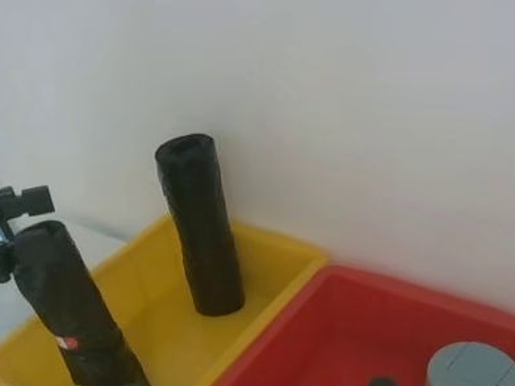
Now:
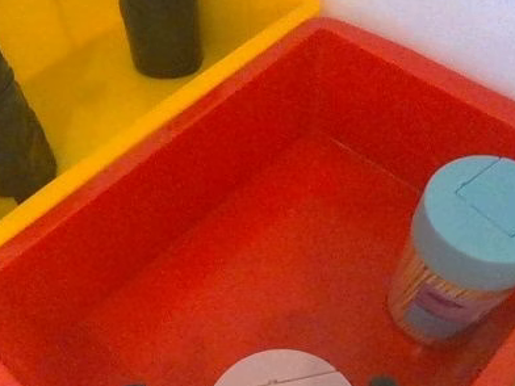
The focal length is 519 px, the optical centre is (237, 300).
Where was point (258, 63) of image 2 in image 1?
[294, 303]
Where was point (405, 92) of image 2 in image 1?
[397, 307]
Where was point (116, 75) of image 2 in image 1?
[184, 319]
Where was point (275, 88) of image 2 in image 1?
[307, 316]
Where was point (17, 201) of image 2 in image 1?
out of view
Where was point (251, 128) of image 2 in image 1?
[295, 344]
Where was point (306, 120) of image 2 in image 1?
[331, 332]
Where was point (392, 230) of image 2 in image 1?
out of view
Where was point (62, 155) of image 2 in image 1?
[154, 382]
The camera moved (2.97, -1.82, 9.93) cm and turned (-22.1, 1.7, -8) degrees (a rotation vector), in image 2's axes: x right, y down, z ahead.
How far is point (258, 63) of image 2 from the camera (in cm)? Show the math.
Match in image 1: (294, 303)
Lens distortion: small
With the camera's turn undone = (294, 303) rotated by (22.1, -1.7, 8) degrees = (296, 102)
Disparity in y = 102 − 63 = 39 px
Pixels from centre = 102 − 300 = -198 px
Depth = (focal length × move down − pixels from centre × move ahead) / disparity = (519 × (-1.82) − (-198) × 9.93) / 39 = (-944.58 − (-1966.14)) / 39 = 1021.56 / 39 = 26.2 cm
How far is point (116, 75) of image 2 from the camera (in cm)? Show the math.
Match in image 1: (184, 319)
Lens distortion: small
With the camera's turn undone = (184, 319) rotated by (22.1, -1.7, 8) degrees = (177, 102)
Disparity in x = 177 − 116 = 61 px
Pixels from centre = 177 − 237 = -60 px
Depth = (focal length × move right − pixels from centre × move ahead) / disparity = (519 × 2.97 − (-60) × 9.93) / 61 = (1541.43 − (-595.8)) / 61 = 2137.23 / 61 = 35.0 cm
